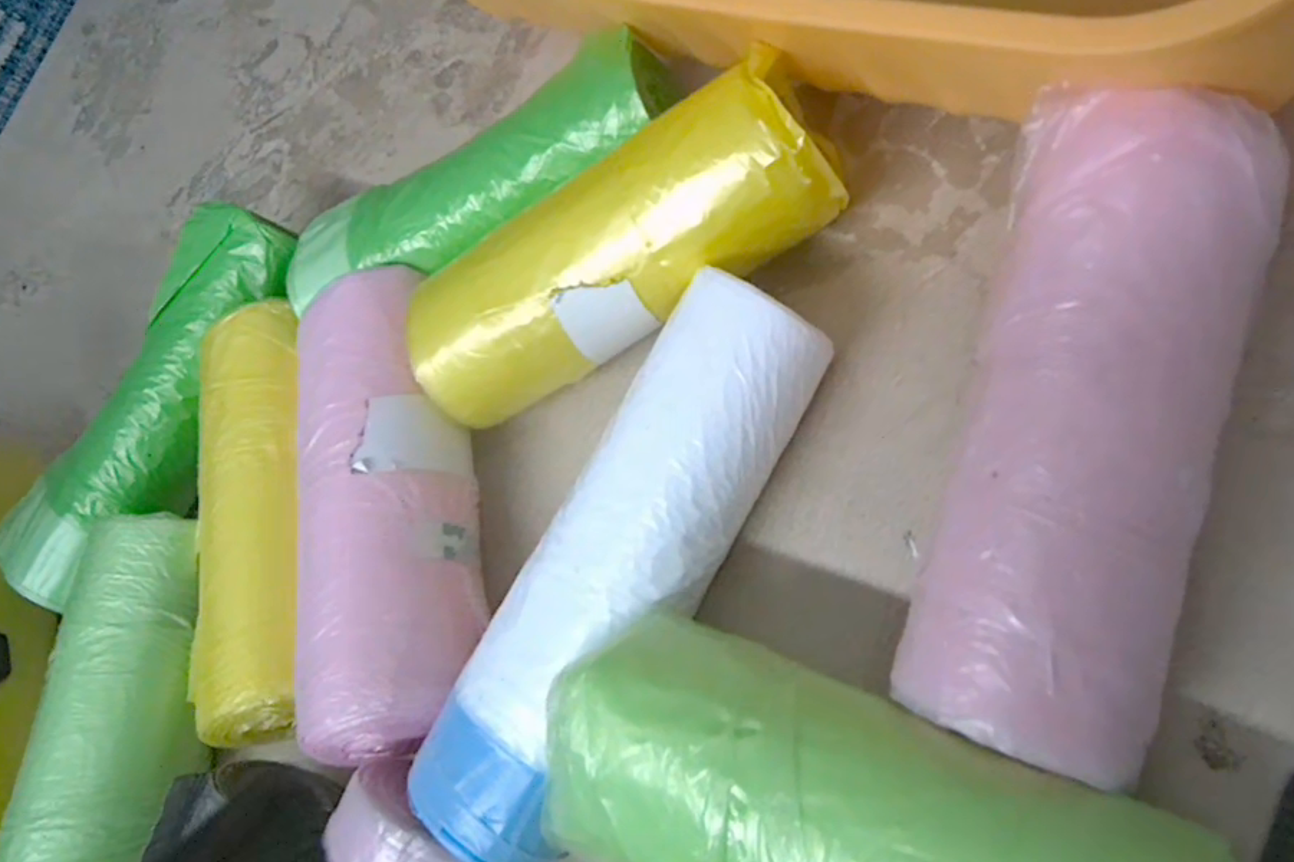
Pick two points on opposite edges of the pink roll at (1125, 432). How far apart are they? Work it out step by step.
Actual size: about 5.3 cm
Edge pixels: (968, 394), (1216, 455)
Size in pixels = sqrt((1216 - 968)^2 + (455 - 394)^2) = 255 px
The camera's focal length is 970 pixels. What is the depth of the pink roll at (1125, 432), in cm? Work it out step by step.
Distance from the camera = focal length * actual size / size in pixels = 970 * 5.3 / 255 = 20.2 cm
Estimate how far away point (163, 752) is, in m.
0.30
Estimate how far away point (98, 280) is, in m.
0.48
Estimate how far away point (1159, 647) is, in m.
0.20
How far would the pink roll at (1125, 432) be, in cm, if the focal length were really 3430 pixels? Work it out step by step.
Distance from the camera = focal length * actual size / size in pixels = 3430 * 5.3 / 255 = 71.3 cm
